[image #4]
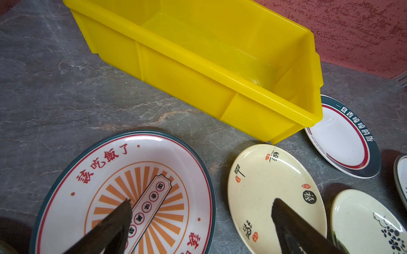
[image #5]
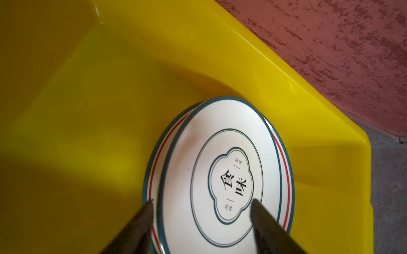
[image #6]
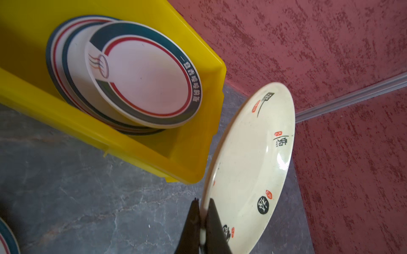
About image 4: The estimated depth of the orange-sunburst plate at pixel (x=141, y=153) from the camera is 7.7 inches.
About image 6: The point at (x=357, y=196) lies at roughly 20.0 inches from the camera.
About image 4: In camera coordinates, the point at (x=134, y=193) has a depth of 6.9 inches.
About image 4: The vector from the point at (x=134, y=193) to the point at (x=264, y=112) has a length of 7.7 inches.
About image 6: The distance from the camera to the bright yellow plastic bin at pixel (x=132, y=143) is 5.6 inches.
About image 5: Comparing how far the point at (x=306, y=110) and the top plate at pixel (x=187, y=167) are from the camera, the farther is the point at (x=306, y=110).
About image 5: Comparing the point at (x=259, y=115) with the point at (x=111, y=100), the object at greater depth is the point at (x=259, y=115).
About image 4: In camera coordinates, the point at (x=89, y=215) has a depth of 6.1 inches.
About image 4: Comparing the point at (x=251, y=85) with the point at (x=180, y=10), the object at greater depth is the point at (x=180, y=10).
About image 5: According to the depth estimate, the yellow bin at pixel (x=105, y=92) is 6.2 inches from the camera.
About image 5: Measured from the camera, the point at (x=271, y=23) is 7.9 inches away.
